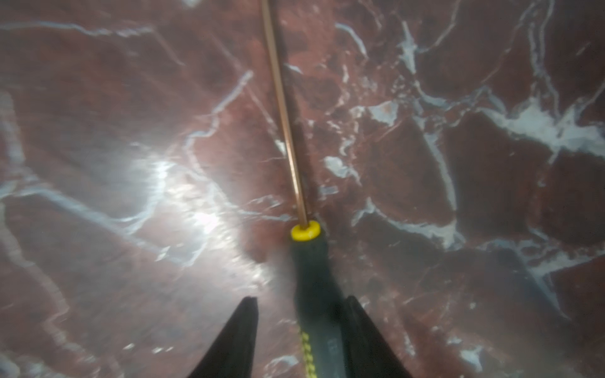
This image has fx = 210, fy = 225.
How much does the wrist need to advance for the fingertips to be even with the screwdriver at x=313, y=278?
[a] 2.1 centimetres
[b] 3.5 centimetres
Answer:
a
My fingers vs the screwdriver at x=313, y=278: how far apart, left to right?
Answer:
right by 0.8 centimetres
